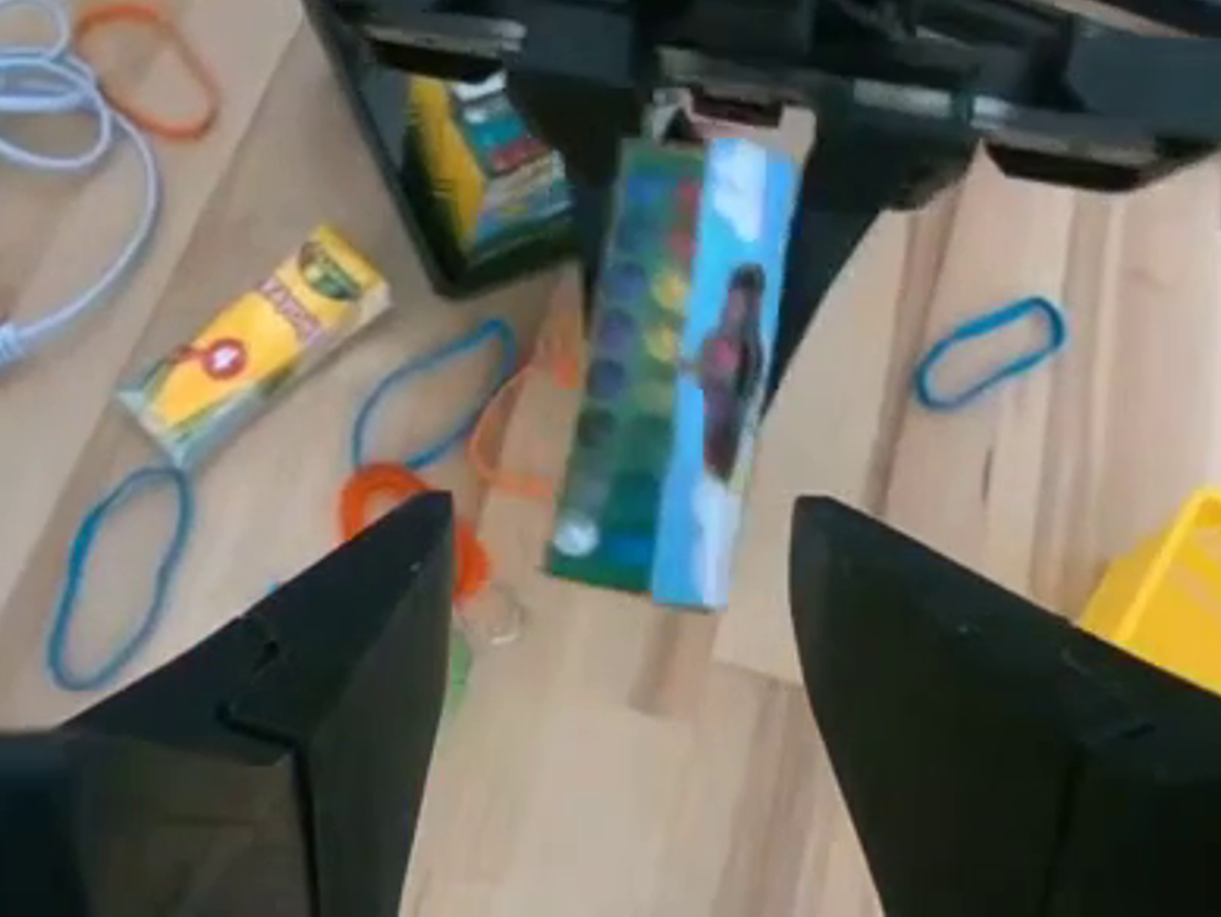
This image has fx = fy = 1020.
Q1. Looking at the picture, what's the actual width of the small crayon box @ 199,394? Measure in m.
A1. 0.034

